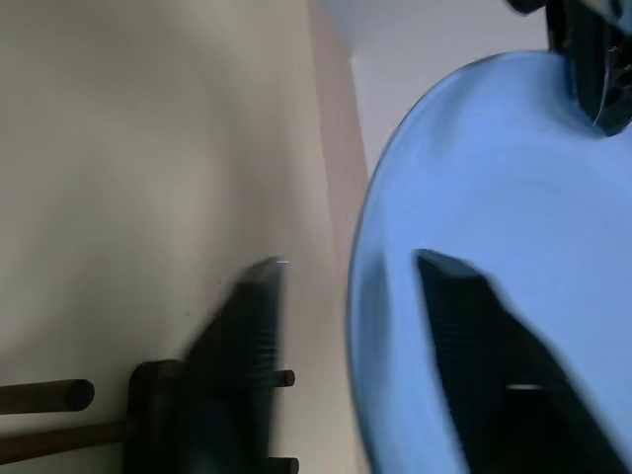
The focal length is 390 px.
> farther from camera: the surface at (496, 293) or the surface at (600, 180)? Use a full sentence.
Checking the surface at (496, 293) against the surface at (600, 180), the farther from the camera turns out to be the surface at (600, 180).
> farther from camera: the surface at (434, 128) or the surface at (611, 279)? Use a full sentence.
Checking the surface at (434, 128) against the surface at (611, 279), the farther from the camera turns out to be the surface at (611, 279).
> farther from camera: the surface at (267, 292) or the surface at (506, 161)? Use a full sentence.
Checking the surface at (267, 292) against the surface at (506, 161), the farther from the camera turns out to be the surface at (506, 161).
> The surface at (496, 293) from the surface at (611, 279), distance? Use a full sentence.
The 3D distance between the surface at (496, 293) and the surface at (611, 279) comes to 11.0 centimetres.
> How much distance separates the camera from the surface at (497, 195)? Use a full sentence.
The camera is separated from the surface at (497, 195) by 13.8 centimetres.
> distance the surface at (506, 161) and the surface at (267, 292)
Use a full sentence.
The straight-line distance between the surface at (506, 161) and the surface at (267, 292) is 10.7 centimetres.
> Using depth, how far is the surface at (497, 195) from the surface at (434, 128)? Use a full sentence.
The surface at (434, 128) lies at a distance from the surface at (497, 195) of about 3.9 centimetres.
